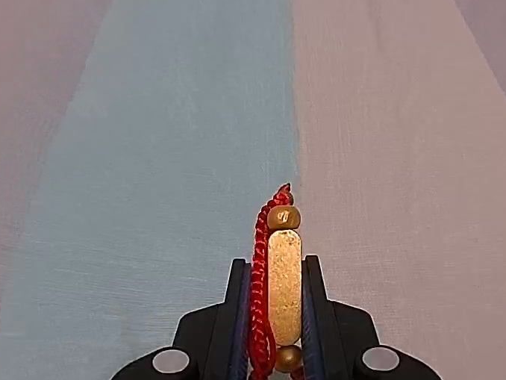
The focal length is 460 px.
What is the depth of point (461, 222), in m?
0.228
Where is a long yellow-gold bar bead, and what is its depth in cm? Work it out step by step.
Pixel: (282, 243)
Endpoints: (284, 230), (284, 346)
Apparent size = 346 - 230 = 116 px
Physical size: about 2.9 cm
Depth = focal length * physical size / apparent size = 460 * 2.9 / 116 = 11.5 cm
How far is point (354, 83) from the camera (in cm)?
29.1
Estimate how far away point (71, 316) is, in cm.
19.2
